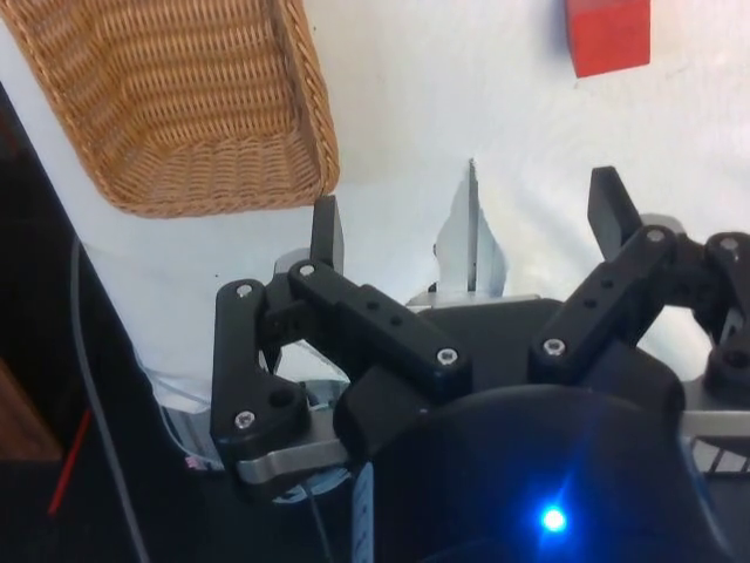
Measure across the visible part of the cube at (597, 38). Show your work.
True span: about 5.2 cm
Endpoints: (568, 38), (649, 38)
Apparent span = 649 - 568 = 81 px
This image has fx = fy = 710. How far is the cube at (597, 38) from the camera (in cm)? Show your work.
Distance from the camera = focal length * true span / apparent span = 710 * 5.2 / 81 = 45.6 cm
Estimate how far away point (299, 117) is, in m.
0.569
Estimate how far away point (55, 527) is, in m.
1.019
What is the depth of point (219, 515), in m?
1.010
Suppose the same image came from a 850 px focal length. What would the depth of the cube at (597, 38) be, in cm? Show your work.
Distance from the camera = focal length * true span / apparent span = 850 * 5.2 / 81 = 54.6 cm
